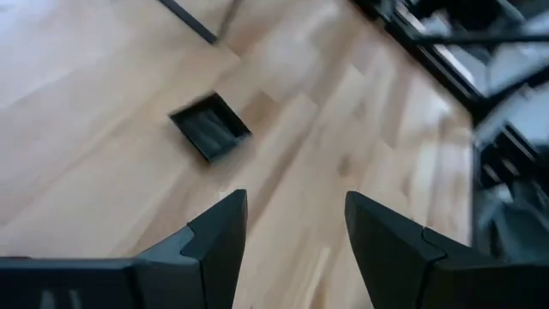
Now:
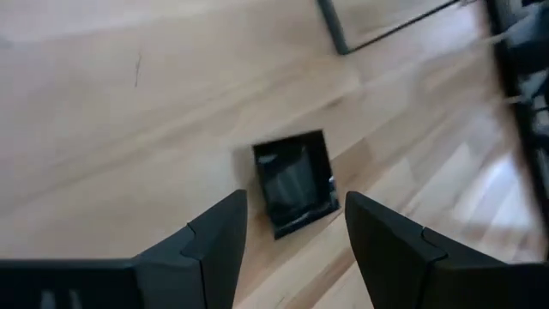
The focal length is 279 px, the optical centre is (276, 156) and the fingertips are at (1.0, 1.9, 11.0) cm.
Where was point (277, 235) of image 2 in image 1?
[214, 165]
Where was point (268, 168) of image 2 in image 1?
[192, 130]
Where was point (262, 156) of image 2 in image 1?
[182, 122]
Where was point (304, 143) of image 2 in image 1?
[208, 106]
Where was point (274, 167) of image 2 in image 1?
[196, 128]
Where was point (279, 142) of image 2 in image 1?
[190, 110]
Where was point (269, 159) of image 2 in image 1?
[189, 123]
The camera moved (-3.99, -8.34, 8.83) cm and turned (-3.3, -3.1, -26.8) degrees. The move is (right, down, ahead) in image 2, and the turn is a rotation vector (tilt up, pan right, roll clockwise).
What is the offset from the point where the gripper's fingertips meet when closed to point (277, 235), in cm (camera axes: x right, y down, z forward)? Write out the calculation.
Match in image 1: (214, 165)
Lens distortion: small
With the camera's turn undone = (214, 165) rotated by (3.3, 3.1, 26.8) degrees = (235, 124)
Disparity in y = 124 - 235 = -111 px
Pixels from centre = 124 - 156 = -32 px
Depth = (focal length * move down - pixels from centre * move ahead) / disparity = (279 * (-8.34) - (-32) * 8.83) / (-111) = (-2326.86 - (-282.56)) / (-111) = -2044.3 / (-111) = 18.4 cm
Right of the camera = (x - centre x) * depth / focal length = (277 - 276) * 18.4 / 279 = 0.1 cm
Down from the camera = (y - centre y) * depth / focal length = (235 - 156) * 18.4 / 279 = 5.2 cm
Offset = (right, down, depth) - fingertips = (0.1, 5.2, 18.4) - (1.0, 1.9, 11.0) = (-0.9, 3.3, 7.4) cm
Would closing now pinch that exact spot? no
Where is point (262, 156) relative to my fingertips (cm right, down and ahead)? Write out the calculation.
Match in image 1: (182, 122)
Lens distortion: small
With the camera's turn undone = (182, 122) rotated by (3.3, 3.1, 26.8) degrees = (226, 71)
Disparity in y = 71 - 156 = -85 px
Pixels from centre = 71 - 156 = -85 px
Depth = (focal length * move down - pixels from centre * move ahead) / disparity = (279 * (-8.34) - (-85) * 8.83) / (-85) = (-2326.86 - (-750.55)) / (-85) = -1576.31 / (-85) = 18.5 cm
Right of the camera = (x - centre x) * depth / focal length = (262 - 276) * 18.5 / 279 = -0.9 cm
Down from the camera = (y - centre y) * depth / focal length = (156 - 156) * 18.5 / 279 = 0.0 cm
Offset = (right, down, depth) - fingertips = (-0.9, 0.0, 18.5) - (1.0, 1.9, 11.0) = (-1.9, -1.9, 7.5) cm
Would closing now pinch that exact spot? no
